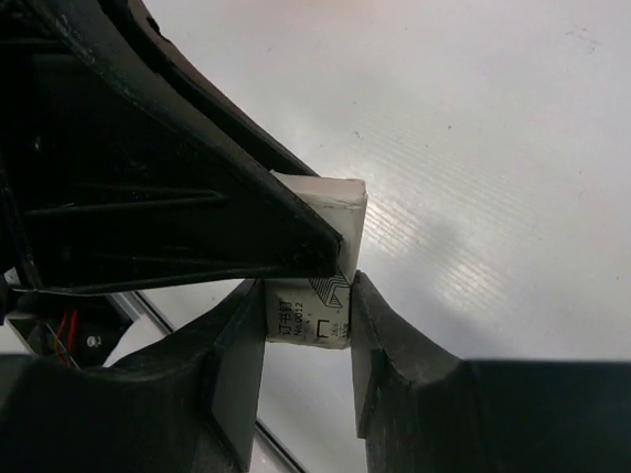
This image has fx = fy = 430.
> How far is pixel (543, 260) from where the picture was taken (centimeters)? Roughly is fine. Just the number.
29
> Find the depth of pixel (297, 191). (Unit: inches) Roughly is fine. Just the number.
5
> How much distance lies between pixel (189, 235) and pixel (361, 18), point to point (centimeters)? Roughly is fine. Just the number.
35
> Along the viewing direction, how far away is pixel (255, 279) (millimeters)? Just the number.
133
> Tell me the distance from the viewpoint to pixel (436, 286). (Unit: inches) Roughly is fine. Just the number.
13
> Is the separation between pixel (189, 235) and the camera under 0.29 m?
yes
